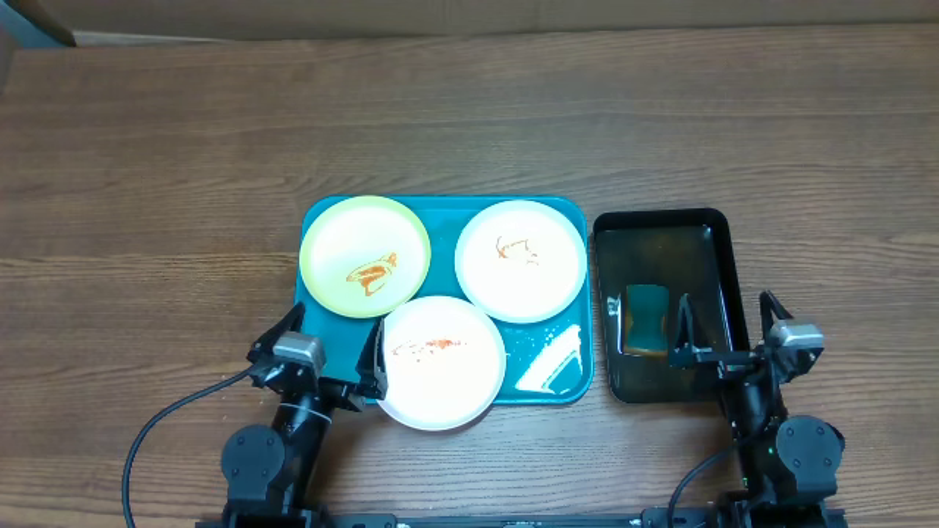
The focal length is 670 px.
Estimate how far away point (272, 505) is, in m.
0.598
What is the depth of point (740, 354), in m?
0.685
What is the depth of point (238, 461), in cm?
59.4
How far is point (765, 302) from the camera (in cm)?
75.2
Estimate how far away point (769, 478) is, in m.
0.632
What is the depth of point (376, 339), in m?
0.729
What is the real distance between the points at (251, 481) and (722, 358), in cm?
46.8
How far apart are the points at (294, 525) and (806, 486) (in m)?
0.465
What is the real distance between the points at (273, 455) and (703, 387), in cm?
44.0
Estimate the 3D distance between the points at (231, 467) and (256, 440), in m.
0.030
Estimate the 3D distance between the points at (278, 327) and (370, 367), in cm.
12.4
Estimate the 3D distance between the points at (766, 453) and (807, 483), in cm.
4.5
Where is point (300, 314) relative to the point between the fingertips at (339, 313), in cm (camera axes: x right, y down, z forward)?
-4.8, 0.3, 1.1
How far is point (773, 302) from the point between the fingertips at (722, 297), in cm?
5.3
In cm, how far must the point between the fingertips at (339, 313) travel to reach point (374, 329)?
5.6
